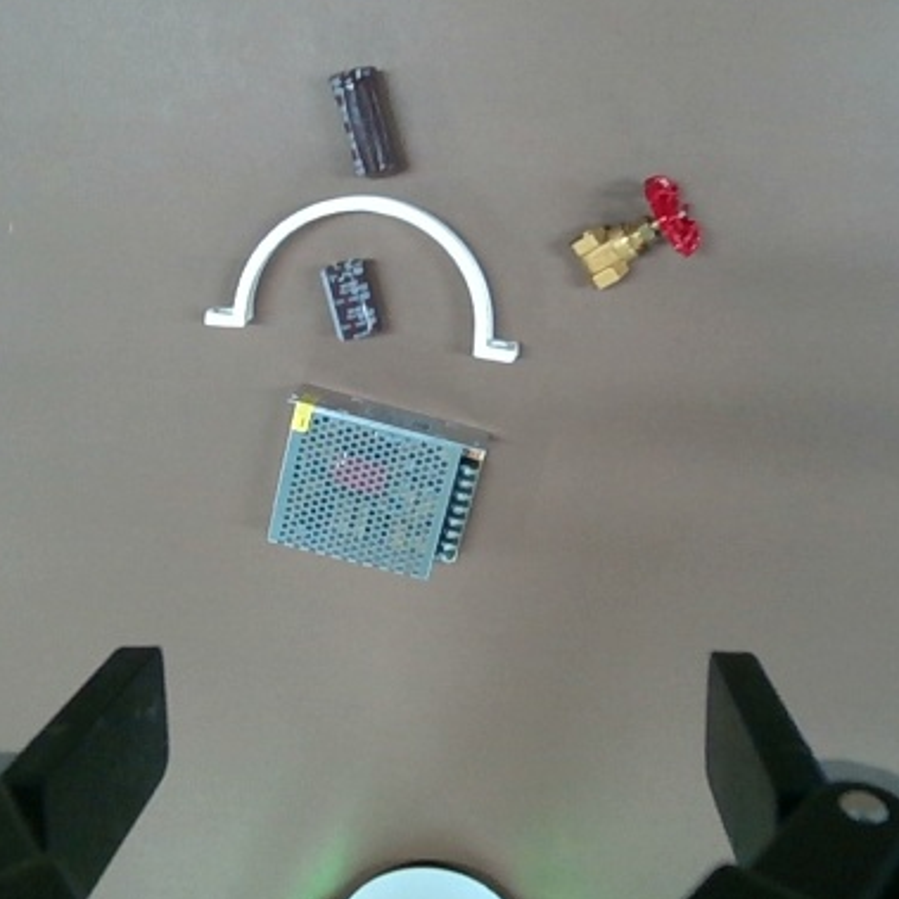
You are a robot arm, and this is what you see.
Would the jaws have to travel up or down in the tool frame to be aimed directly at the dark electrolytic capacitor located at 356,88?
It's up in the gripper's frame.
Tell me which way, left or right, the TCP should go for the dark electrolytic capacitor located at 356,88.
Easy: left.
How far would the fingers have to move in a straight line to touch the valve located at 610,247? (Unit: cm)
Around 42.7cm, I'd say.
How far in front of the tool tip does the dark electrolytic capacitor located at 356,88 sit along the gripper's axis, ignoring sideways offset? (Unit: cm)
It's 39.9cm.
